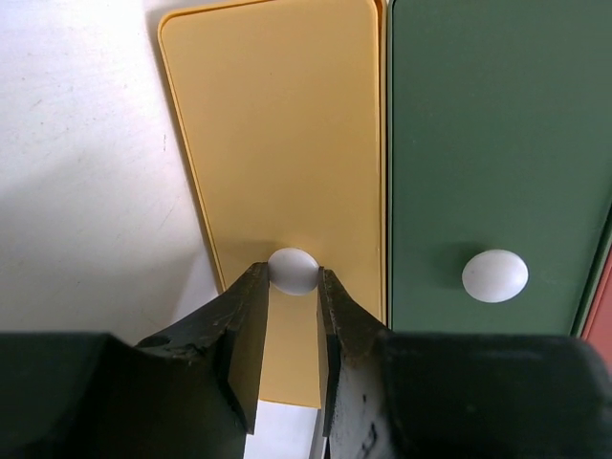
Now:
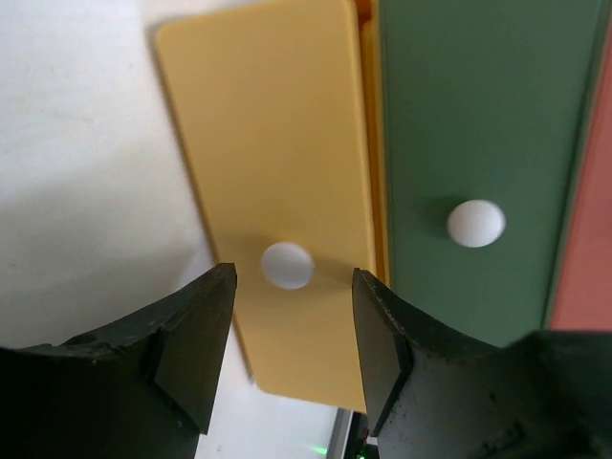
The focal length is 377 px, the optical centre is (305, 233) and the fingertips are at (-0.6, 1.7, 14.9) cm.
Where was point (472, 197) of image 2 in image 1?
[492, 246]
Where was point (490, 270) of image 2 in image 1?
[504, 324]
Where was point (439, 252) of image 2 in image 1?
[451, 305]
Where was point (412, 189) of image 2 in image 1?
[421, 235]
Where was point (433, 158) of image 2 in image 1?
[448, 200]
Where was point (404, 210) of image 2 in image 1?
[410, 258]
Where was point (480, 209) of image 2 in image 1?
[500, 261]
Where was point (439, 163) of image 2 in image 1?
[455, 206]
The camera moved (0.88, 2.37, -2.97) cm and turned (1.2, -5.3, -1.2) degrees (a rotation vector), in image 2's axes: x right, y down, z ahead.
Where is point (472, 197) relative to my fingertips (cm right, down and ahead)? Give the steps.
Same point in image 1: (492, 246)
Lens distortion: small
Without the rotation = (492, 246) rotated by (-1.2, 5.3, 1.2) degrees = (537, 259)
Disparity in x = 537 - 472 = 65 px
Pixels from centre = 537 - 305 = 232 px
Depth = (focal length * move right - pixels from centre * move ahead) / disparity = (377 * 0.88 - 232 * (-2.97)) / 65 = (331.76 - (-689.04)) / 65 = 1020.8 / 65 = 15.7 cm
Right of the camera = (x - centre x) * depth / focal length = (472 - 305) * 15.7 / 377 = 7.0 cm
Down from the camera = (y - centre y) * depth / focal length = (197 - 233) * 15.7 / 377 = -1.5 cm
Offset = (right, down, depth) - fingertips = (7.0, -1.5, 15.7) - (-0.6, 1.7, 14.9) = (7.6, -3.2, 0.8) cm
If I closed now, would that point be between the fingertips? no
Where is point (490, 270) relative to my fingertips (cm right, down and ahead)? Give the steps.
Same point in image 1: (504, 324)
Lens distortion: small
Without the rotation = (504, 324) rotated by (-1.2, 5.3, 1.2) degrees = (550, 343)
Disparity in y = 343 - 270 = 73 px
Pixels from centre = 343 - 233 = 110 px
Depth = (focal length * move down - pixels from centre * move ahead) / disparity = (377 * 2.37 - 110 * (-2.97)) / 73 = (893.49 - (-326.7)) / 73 = 1220.19 / 73 = 16.7 cm
Right of the camera = (x - centre x) * depth / focal length = (490 - 305) * 16.7 / 377 = 8.2 cm
Down from the camera = (y - centre y) * depth / focal length = (270 - 233) * 16.7 / 377 = 1.6 cm
Offset = (right, down, depth) - fingertips = (8.2, 1.6, 16.7) - (-0.6, 1.7, 14.9) = (8.8, -0.1, 1.8) cm
If I closed now, would that point be between the fingertips? no
